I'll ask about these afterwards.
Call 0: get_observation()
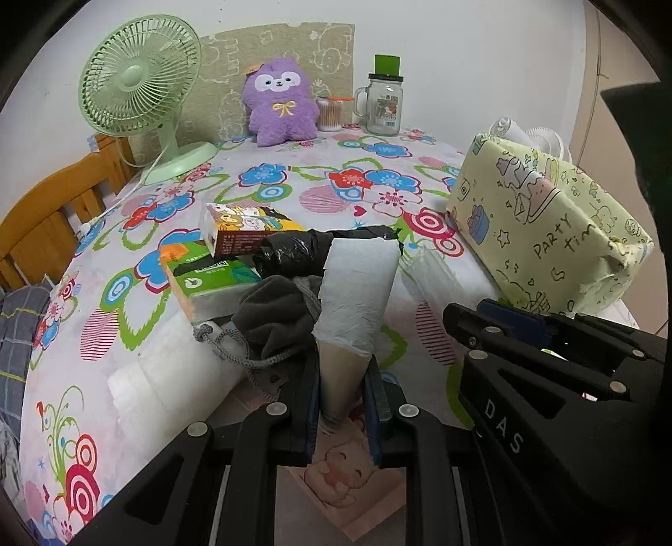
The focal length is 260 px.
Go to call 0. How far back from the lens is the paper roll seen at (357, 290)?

The camera is 11.8 cm from the paper roll seen at (357, 290).

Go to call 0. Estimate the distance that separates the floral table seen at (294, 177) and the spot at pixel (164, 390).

About 29.4 cm apart.

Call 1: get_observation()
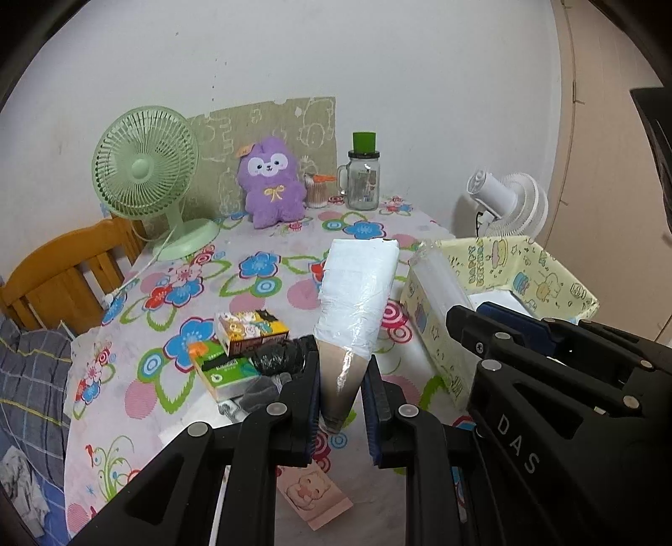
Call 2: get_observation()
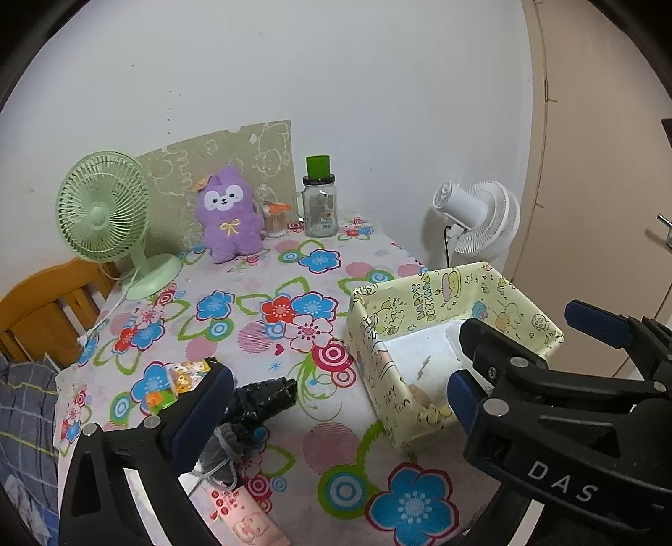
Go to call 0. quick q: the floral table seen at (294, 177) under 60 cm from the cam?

yes

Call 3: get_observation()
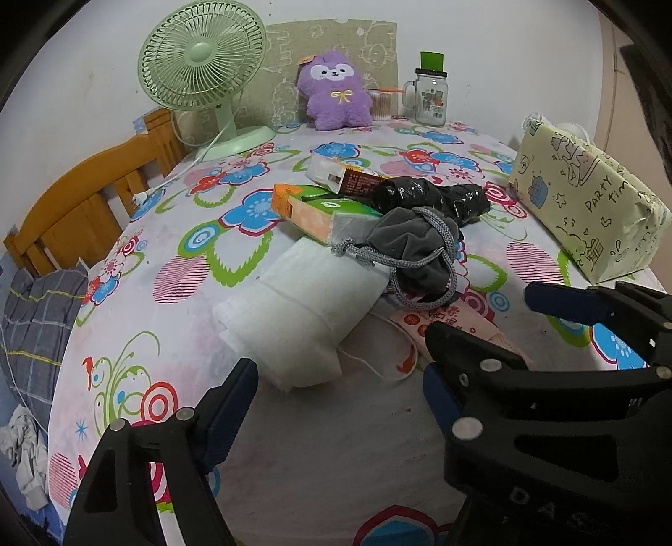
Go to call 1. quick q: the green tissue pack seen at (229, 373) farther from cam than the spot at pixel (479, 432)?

yes

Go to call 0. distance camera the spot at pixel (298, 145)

Maybe 41.8 cm.

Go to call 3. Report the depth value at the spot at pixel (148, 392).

11.9 cm from the camera.

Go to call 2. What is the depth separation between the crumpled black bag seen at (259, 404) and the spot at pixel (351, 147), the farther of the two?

It's 39.2 cm farther away.

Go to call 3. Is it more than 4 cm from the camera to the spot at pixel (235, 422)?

yes

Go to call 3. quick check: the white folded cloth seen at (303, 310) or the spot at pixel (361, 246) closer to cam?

It's the white folded cloth seen at (303, 310).

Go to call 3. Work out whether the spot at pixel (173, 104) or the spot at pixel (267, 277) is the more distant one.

My answer is the spot at pixel (173, 104).

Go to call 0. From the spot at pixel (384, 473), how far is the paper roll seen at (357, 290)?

approx 8.9 cm

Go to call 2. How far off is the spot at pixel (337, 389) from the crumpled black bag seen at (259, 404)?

About 9.2 cm, straight-line.

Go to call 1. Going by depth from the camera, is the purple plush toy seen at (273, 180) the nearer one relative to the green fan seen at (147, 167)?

no

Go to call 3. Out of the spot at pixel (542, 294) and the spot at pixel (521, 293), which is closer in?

The spot at pixel (542, 294) is closer.

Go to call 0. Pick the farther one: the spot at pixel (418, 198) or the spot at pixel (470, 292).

the spot at pixel (418, 198)

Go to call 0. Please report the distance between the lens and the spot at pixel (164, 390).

10.6 cm or so.

